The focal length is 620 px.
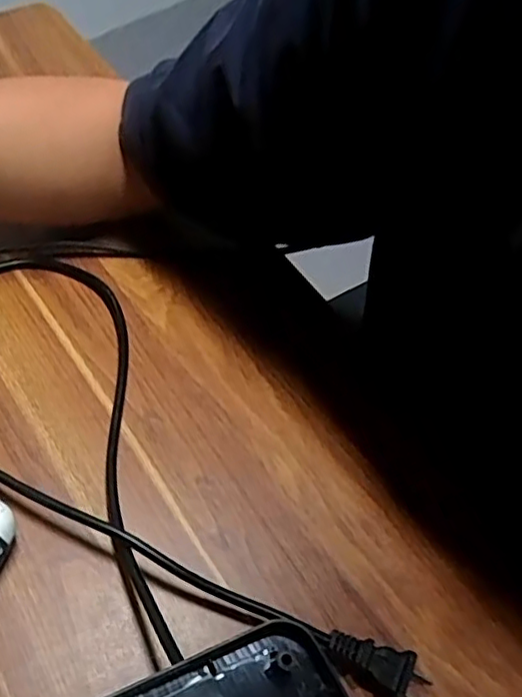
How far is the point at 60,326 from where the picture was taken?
409 millimetres

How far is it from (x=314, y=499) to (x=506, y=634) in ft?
0.40

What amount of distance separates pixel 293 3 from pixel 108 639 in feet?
0.95

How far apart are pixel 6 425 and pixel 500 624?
0.987 feet

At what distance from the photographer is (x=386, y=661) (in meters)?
0.29

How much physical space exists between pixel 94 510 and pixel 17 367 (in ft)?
0.37

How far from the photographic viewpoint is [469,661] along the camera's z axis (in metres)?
0.31

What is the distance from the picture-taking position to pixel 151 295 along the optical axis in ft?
1.46

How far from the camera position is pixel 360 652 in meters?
0.29

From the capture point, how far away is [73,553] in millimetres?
307

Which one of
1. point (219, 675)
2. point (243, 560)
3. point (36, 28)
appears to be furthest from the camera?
point (36, 28)

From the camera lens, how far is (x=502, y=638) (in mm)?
326

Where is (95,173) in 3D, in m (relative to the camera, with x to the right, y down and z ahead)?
(-0.108, -0.103, 0.419)

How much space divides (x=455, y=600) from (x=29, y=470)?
0.809 ft

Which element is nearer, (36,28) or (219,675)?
(219,675)

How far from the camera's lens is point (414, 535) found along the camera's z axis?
35.8 cm

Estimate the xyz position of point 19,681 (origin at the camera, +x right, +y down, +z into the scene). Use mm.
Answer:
(-116, 162, 258)

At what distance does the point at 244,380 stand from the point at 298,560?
126 mm

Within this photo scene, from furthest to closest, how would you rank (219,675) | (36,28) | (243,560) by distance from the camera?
(36,28), (243,560), (219,675)

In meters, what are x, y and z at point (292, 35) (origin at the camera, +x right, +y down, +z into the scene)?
(0.008, -0.120, 0.305)

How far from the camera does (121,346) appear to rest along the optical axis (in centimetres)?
40.2
